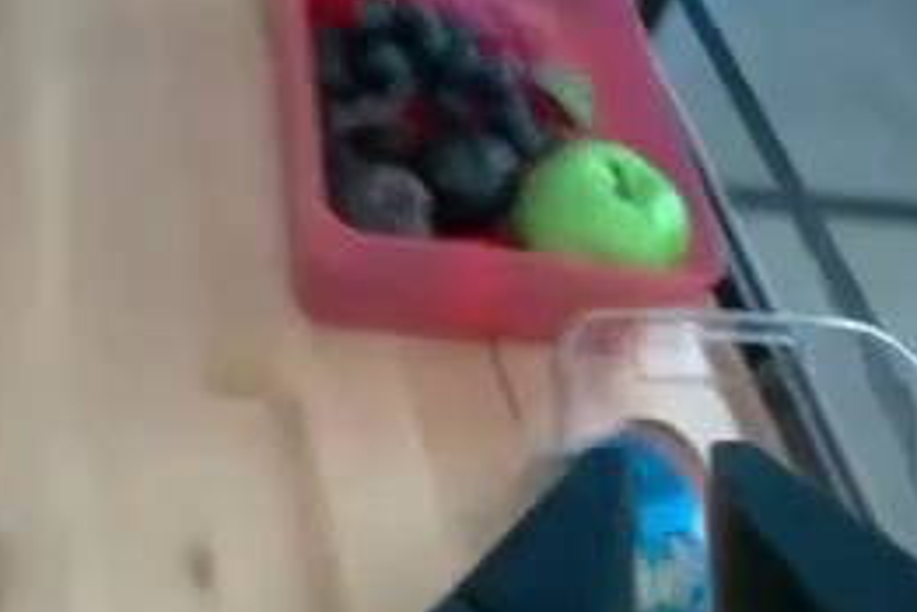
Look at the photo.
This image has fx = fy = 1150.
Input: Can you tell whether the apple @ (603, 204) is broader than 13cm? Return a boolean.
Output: False
